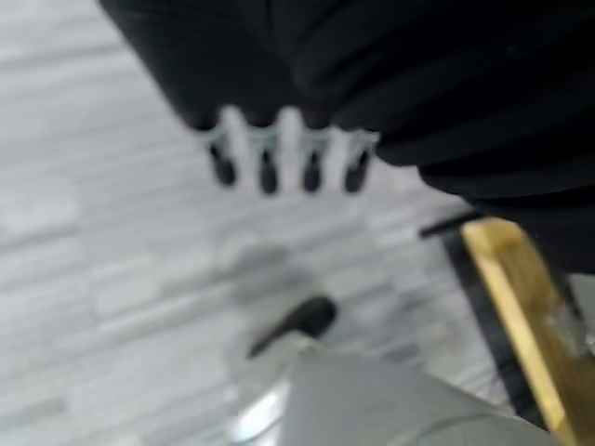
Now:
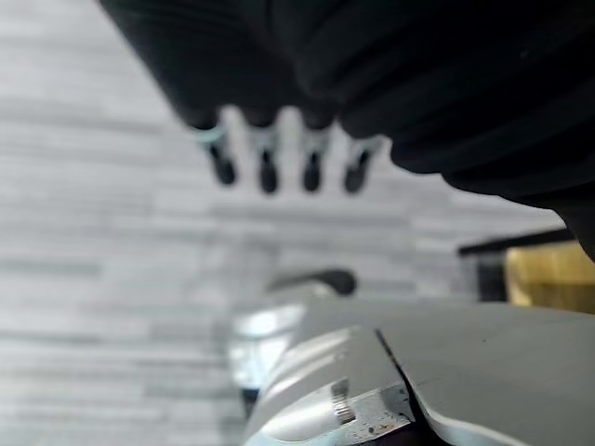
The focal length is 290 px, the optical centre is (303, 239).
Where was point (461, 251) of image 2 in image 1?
[422, 234]
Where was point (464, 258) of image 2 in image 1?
[427, 240]
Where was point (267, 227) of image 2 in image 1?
[226, 286]
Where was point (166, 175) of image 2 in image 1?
[100, 273]
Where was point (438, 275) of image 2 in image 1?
[409, 266]
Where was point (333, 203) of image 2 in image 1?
[284, 235]
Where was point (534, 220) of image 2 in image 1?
hidden
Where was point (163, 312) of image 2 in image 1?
[149, 420]
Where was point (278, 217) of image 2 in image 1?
[234, 272]
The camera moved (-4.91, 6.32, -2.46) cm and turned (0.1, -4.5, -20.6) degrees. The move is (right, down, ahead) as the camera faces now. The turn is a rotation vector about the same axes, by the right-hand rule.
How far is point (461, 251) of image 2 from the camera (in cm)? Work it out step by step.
Match in image 1: (422, 234)
Lens distortion: small
Without the rotation = (422, 234) rotated by (-0.1, 4.5, 20.6) degrees = (443, 282)
Disparity in y = 282 - 251 = 31 px
Pixels from centre = 282 - 239 = 43 px
Depth = (focal length * move down - pixels from centre * move ahead) / disparity = (290 * 6.32 - 43 * (-2.46)) / 31 = (1832.8 - (-105.78)) / 31 = 1938.58 / 31 = 62.5 cm
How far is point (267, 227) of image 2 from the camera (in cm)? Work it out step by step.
Match in image 1: (226, 286)
Lens distortion: small
Without the rotation = (226, 286) rotated by (-0.1, 4.5, 20.6) degrees = (238, 260)
Disparity in y = 260 - 227 = 33 px
Pixels from centre = 260 - 239 = 21 px
Depth = (focal length * move down - pixels from centre * move ahead) / disparity = (290 * 6.32 - 21 * (-2.46)) / 33 = (1832.8 - (-51.66)) / 33 = 1884.46 / 33 = 57.1 cm
